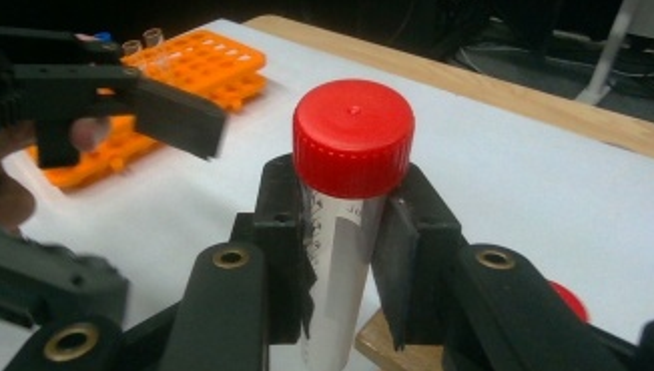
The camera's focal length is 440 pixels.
<question>How far does the camera sit from the orange tube rack at pixel (x=193, y=63)?
A. 316 mm
B. 444 mm</question>
<answer>B.</answer>
<question>depth from camera for the surface at (x=470, y=295)
A. 40 mm
B. 67 mm</question>
<answer>B.</answer>
<question>Estimate the real-world distance between the orange tube rack at pixel (x=193, y=63) and the red cap at pixel (x=352, y=135).
A. 272 mm
B. 420 mm</question>
<answer>B.</answer>
<question>Is the red cap at pixel (x=352, y=135) less than 200 mm from the camera?
A. Yes
B. No</question>
<answer>A.</answer>
